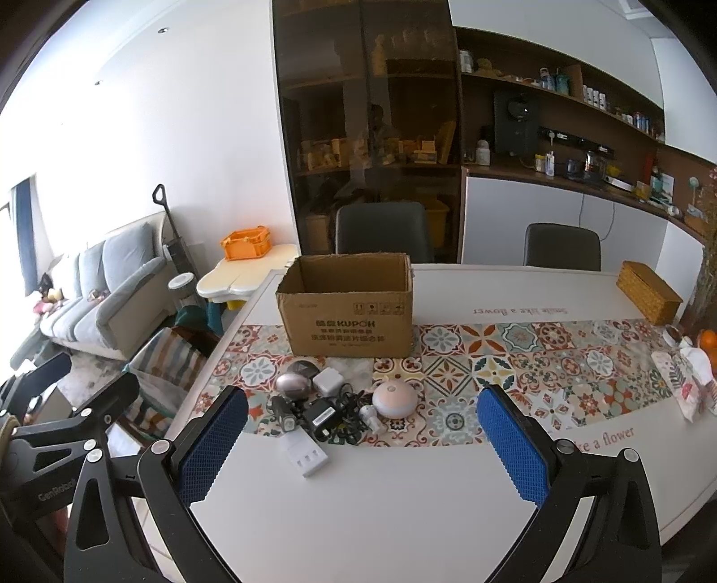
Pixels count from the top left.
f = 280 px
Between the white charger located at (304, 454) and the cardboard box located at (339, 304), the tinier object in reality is the white charger.
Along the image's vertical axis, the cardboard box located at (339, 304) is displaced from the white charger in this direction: up.
